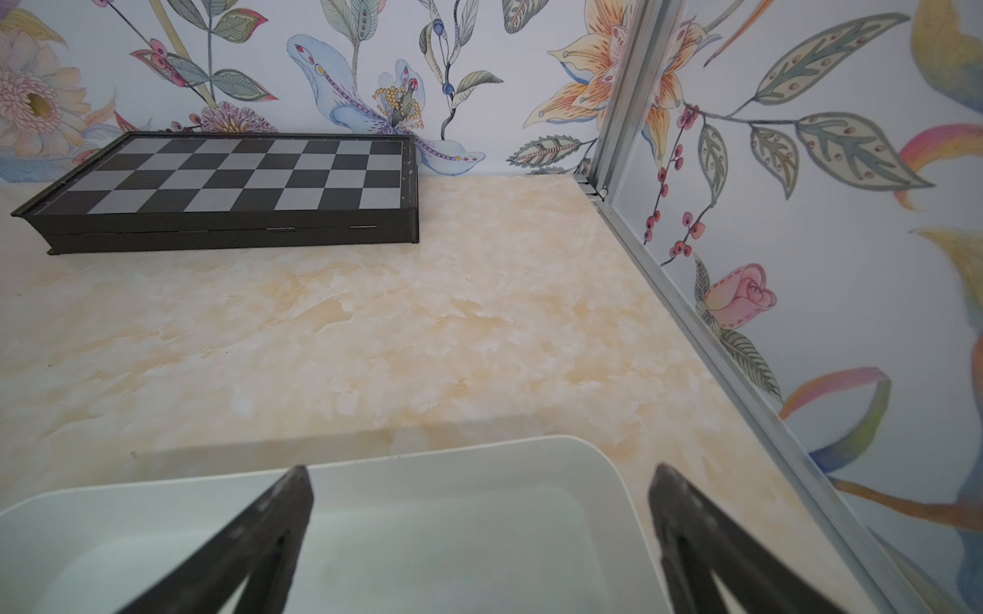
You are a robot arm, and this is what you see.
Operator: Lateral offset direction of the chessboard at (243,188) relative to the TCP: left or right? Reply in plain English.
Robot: It's left for the chessboard.
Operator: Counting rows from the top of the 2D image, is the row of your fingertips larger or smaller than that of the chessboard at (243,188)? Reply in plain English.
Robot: The row number is larger for the fingertips.
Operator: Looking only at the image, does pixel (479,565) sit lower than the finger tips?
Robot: Yes.
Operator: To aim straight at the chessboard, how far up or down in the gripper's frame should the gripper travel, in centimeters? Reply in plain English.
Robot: Approximately 2.8 cm up.
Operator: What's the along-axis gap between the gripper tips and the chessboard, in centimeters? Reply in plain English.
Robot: It's 26.4 cm.
